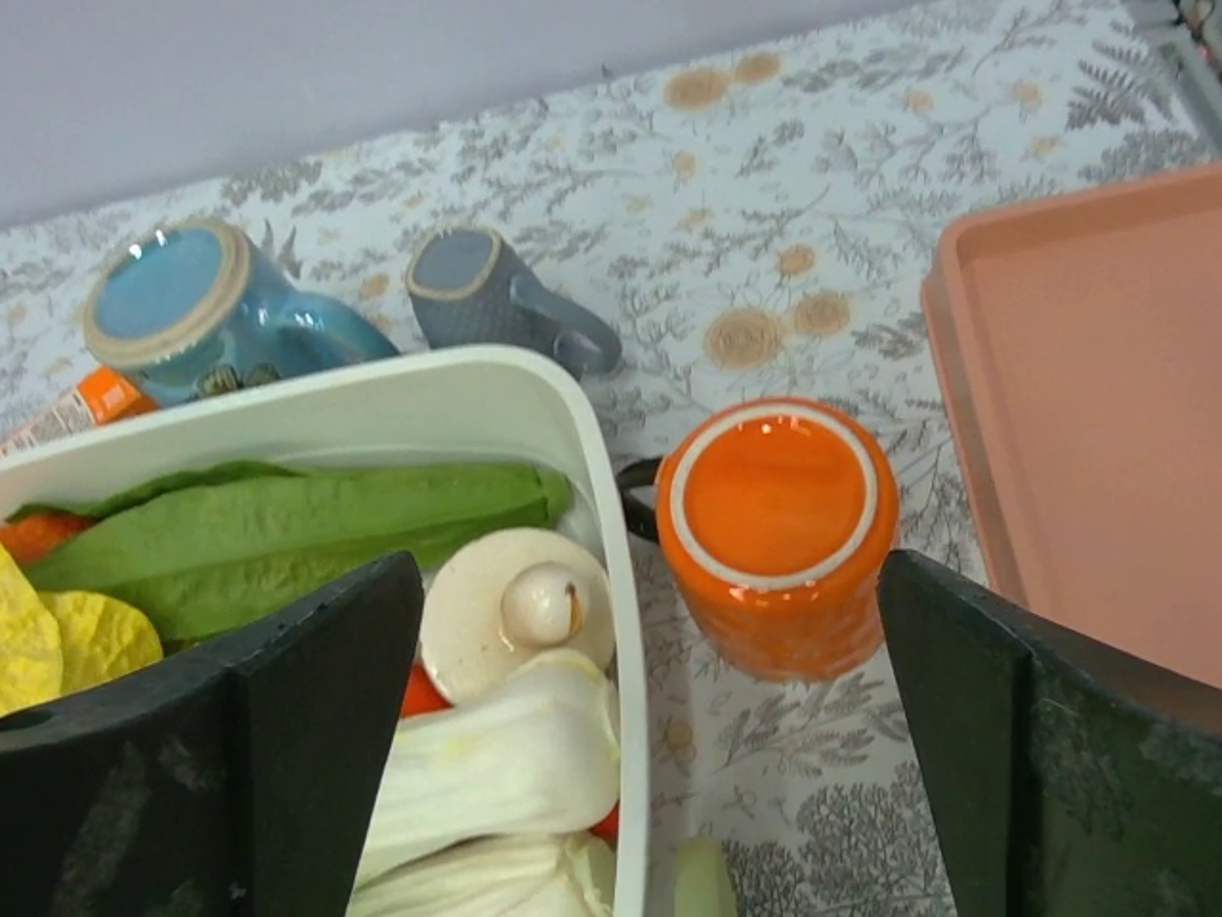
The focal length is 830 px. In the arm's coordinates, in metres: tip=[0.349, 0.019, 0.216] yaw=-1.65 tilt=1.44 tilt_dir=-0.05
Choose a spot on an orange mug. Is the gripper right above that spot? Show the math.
Orange mug: pixel (772, 524)
Going straight down, the gripper lands at: (777, 789)
Error right in the image: about 0.014 m
Error up in the image: about 0.067 m
Image right, in the arm's axes = (cos(yaw), sin(yaw)) = (cos(-1.65), sin(-1.65)) = (-0.079, -0.997)
Image up, in the arm's axes = (-sin(yaw), cos(yaw)) = (0.997, -0.079)
Move = error right * image right + error up * image up = 0.014 * (-0.079, -0.997) + 0.067 * (0.997, -0.079) = (0.066, -0.019) m
Target = tip + move = (0.349, 0.019) + (0.066, -0.019) = (0.415, 0.000) m
Distance to move = sqrt(0.066^2 + (-0.019)^2) = 0.069 m
Lined up (within 0.02 m)? 0.069 >= 0.02, so no
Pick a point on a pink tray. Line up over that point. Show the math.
Pink tray: pixel (1194, 319)
Going straight down, the gripper lands at: (777, 789)
Error right in the image: about 0.196 m
Error up in the image: about 0.177 m
Image right, in the arm's axes = (cos(yaw), sin(yaw)) = (cos(-1.65), sin(-1.65)) = (-0.079, -0.997)
Image up, in the arm's axes = (-sin(yaw), cos(yaw)) = (0.997, -0.079)
Move = error right * image right + error up * image up = 0.196 * (-0.079, -0.997) + 0.177 * (0.997, -0.079) = (0.161, -0.209) m
Target = tip + move = (0.349, 0.019) + (0.161, -0.209) = (0.510, -0.190) m
Distance to move = sqrt(0.161^2 + (-0.209)^2) = 0.264 m
Lined up to begin with (within 0.02 m)? 0.264 >= 0.02, so no
